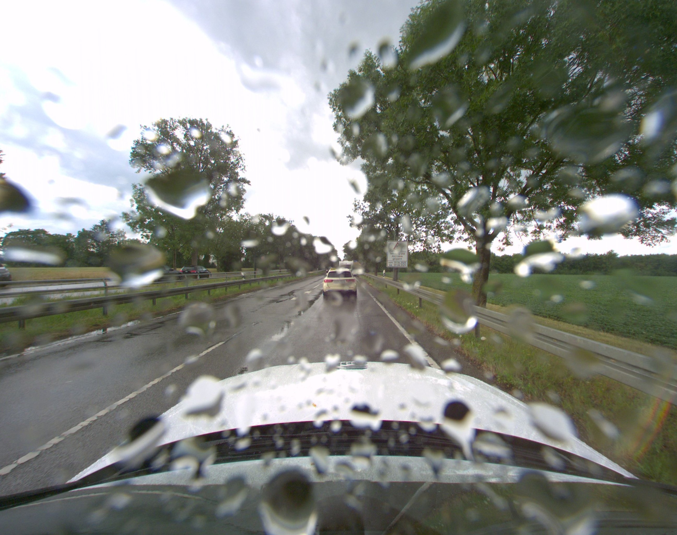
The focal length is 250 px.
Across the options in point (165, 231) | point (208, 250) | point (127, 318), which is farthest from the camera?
point (208, 250)

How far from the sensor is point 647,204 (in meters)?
6.91

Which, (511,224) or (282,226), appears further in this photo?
(282,226)

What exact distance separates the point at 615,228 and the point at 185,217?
39157 mm

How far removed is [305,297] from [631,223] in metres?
11.7

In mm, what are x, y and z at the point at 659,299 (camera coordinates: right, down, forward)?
(27916, 2903, 22359)

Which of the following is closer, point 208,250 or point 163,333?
point 163,333

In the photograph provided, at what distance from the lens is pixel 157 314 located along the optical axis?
28.5 ft

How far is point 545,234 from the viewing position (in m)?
12.8

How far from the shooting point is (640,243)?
6.66m

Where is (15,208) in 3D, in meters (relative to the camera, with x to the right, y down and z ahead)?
(-30.94, -5.37, 23.93)

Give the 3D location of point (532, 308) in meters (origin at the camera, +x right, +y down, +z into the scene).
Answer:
(12.17, 2.71, 16.26)

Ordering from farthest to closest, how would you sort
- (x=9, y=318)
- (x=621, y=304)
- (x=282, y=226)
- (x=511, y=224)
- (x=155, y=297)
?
(x=282, y=226) > (x=621, y=304) > (x=511, y=224) > (x=155, y=297) > (x=9, y=318)

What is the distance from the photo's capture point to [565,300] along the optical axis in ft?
63.7

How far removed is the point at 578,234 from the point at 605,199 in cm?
720

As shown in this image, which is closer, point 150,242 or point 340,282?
point 340,282

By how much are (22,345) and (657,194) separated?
45.3 ft

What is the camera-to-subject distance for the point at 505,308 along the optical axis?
53.9 feet

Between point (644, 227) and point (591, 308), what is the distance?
1325cm

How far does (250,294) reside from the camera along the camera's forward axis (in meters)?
15.6

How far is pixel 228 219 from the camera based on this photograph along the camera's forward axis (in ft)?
173

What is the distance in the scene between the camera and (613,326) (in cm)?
1126

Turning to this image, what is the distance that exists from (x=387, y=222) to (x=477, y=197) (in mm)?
20090
